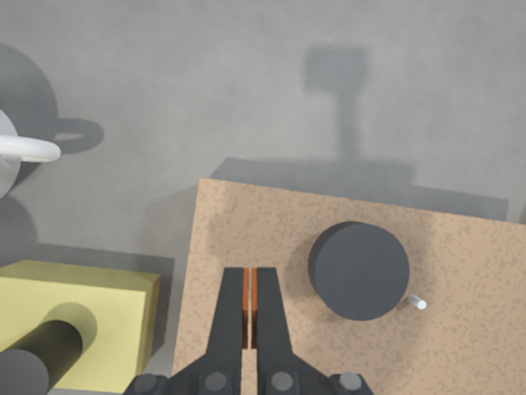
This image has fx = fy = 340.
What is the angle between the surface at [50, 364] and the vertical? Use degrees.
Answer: 0
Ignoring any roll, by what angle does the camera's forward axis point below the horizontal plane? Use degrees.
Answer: 85
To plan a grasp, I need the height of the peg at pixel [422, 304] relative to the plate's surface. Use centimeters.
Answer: 1
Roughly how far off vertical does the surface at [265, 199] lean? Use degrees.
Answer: 90
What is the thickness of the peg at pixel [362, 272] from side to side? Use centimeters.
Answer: 5
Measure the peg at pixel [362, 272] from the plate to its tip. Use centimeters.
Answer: 2
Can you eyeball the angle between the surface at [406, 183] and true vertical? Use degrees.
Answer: 90
